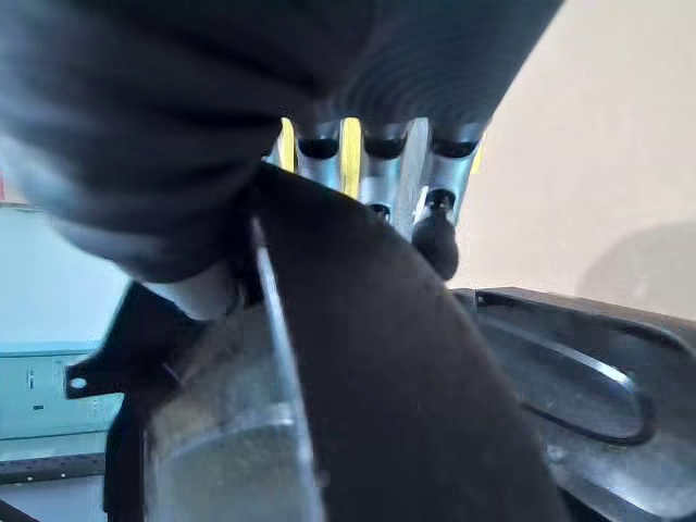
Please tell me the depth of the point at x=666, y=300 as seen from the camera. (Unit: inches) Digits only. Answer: 9.7
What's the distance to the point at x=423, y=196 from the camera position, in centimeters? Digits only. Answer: 14.0
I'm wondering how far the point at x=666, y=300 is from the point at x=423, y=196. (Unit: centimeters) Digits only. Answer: 23.6
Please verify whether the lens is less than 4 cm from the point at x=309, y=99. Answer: no
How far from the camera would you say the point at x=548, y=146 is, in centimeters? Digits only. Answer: 34.5
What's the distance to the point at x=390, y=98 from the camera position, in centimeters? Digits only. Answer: 8.3
